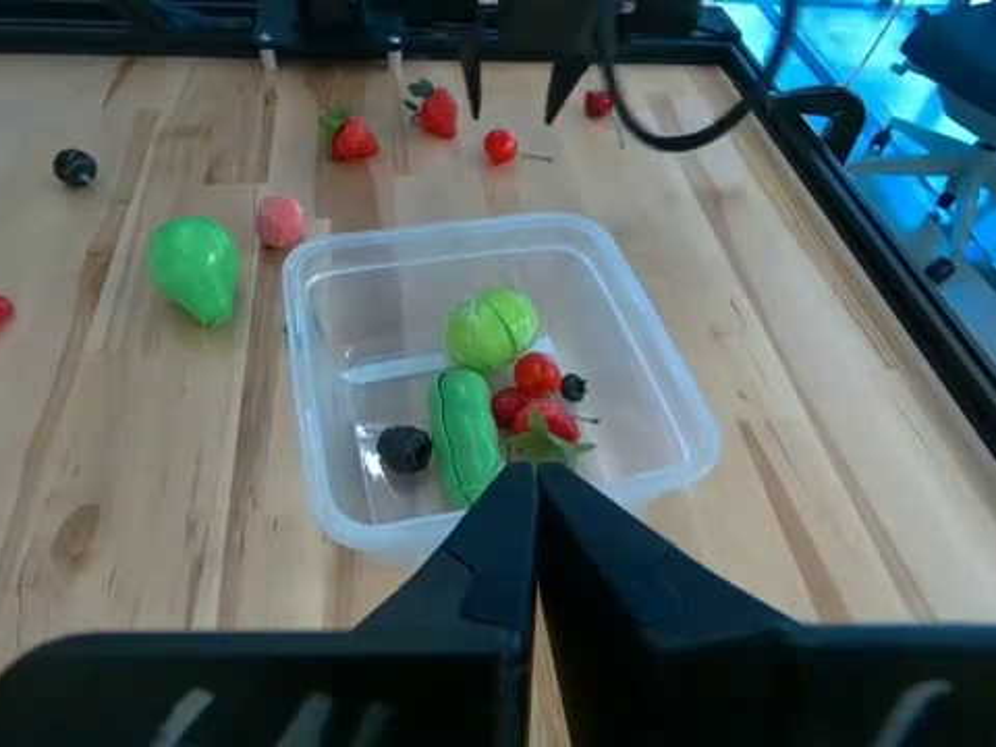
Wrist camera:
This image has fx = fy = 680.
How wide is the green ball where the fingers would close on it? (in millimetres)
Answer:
54 mm.
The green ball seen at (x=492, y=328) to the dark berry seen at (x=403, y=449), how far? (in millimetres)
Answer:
81 mm.
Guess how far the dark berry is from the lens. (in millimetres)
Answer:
324 mm.
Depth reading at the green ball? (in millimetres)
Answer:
357 mm.
